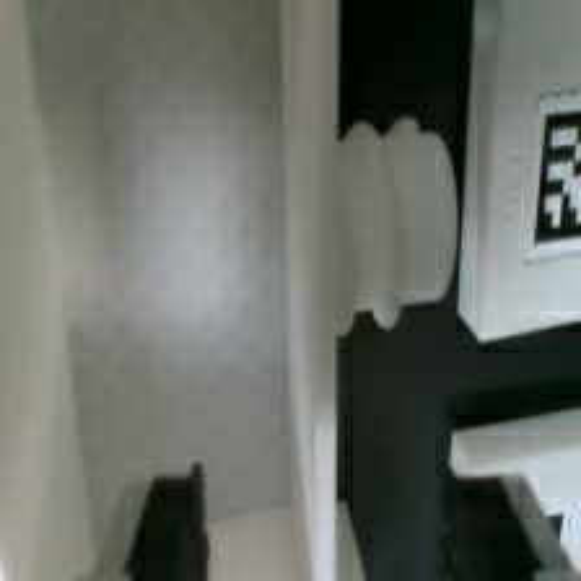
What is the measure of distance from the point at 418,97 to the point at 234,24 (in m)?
0.050

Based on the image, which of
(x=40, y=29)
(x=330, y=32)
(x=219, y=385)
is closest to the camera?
(x=330, y=32)

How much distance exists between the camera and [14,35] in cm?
9.2

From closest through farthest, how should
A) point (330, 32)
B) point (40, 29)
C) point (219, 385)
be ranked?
point (330, 32) → point (40, 29) → point (219, 385)

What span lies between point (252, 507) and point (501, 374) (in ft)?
0.273

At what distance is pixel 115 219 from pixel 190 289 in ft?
0.069

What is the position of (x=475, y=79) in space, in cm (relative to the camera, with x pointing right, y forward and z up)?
(4.8, 10.9, 3.1)

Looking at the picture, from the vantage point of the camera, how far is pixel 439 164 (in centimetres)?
7.9

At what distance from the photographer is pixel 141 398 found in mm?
115

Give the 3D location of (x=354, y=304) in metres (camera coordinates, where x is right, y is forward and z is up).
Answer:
(0.011, 0.078, -0.002)

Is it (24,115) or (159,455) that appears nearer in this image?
(24,115)

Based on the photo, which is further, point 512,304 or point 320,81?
point 512,304

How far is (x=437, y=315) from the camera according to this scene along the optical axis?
0.411 feet

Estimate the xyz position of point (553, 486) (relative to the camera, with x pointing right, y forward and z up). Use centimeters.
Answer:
(8.2, 13.0, -3.6)

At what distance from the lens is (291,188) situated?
100 mm

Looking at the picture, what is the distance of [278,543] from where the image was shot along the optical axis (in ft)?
0.401

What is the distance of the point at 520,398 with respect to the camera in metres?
0.136

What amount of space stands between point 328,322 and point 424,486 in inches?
3.32

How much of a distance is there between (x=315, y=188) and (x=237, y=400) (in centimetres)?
6.2

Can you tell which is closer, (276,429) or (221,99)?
(221,99)

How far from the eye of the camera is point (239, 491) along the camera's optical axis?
126mm

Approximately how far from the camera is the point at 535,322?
116 mm

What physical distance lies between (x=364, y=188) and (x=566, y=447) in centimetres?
10.0
